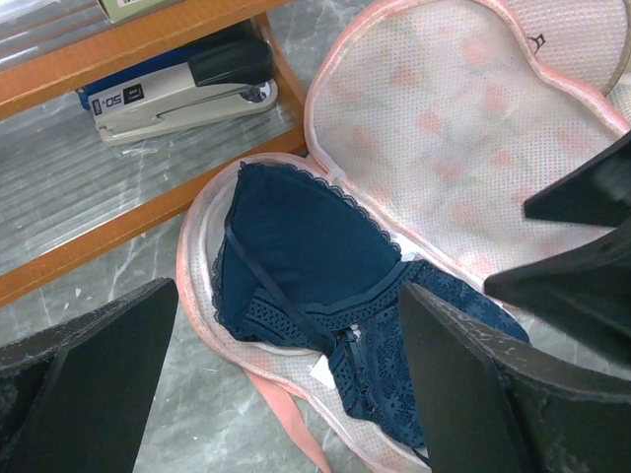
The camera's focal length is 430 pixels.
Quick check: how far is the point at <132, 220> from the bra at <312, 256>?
14.4cm
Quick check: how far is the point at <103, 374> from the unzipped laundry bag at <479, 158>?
35.1cm
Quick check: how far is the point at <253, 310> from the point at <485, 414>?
24.2cm
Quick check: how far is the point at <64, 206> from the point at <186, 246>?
11.6cm
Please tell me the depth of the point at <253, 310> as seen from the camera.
30.9cm
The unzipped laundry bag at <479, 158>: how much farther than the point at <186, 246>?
5.2cm
